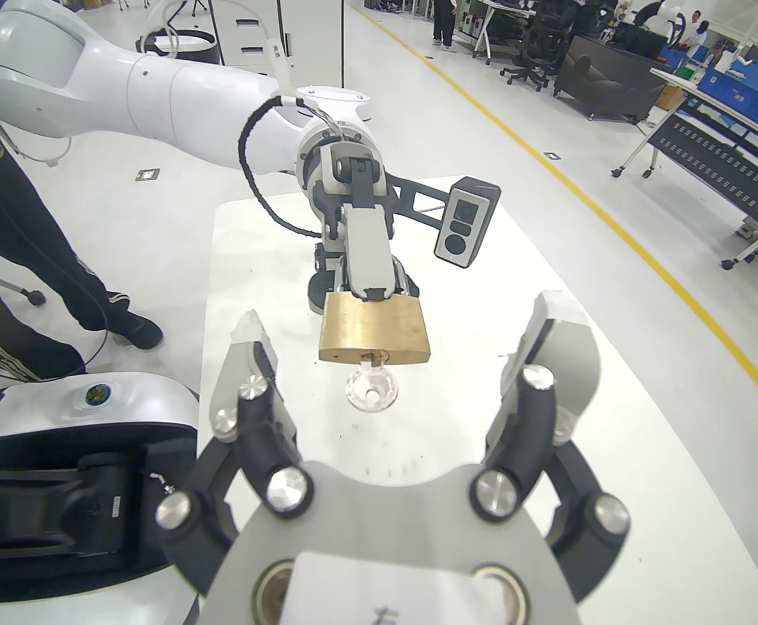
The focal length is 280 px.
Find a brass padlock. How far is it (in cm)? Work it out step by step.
Pixel: (388, 331)
Opposite edges: (321, 325), (425, 331)
Size in the image = sqrt((425 - 321)^2 + (331 - 325)^2) = 104 px
Physical size: about 4.6 cm
Distance = focal length * physical size / size in the image = 280 * 4.6 / 104 = 12.4 cm
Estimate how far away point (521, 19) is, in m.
3.863
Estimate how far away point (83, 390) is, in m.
0.616
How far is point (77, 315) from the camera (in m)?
0.954
